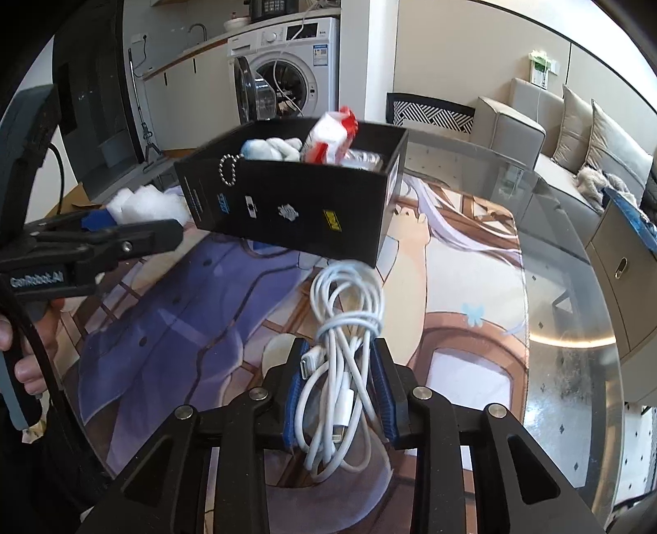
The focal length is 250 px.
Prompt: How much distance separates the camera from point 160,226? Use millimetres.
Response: I'd estimate 117 mm.

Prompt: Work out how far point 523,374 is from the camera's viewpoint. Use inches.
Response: The depth is 4.5 in.

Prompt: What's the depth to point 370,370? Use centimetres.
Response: Approximately 10.1 cm.

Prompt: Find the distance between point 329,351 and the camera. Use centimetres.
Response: Approximately 10.5 cm.

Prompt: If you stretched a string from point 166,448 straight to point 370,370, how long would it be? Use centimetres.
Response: ~8.6 cm

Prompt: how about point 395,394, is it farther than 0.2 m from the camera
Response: No

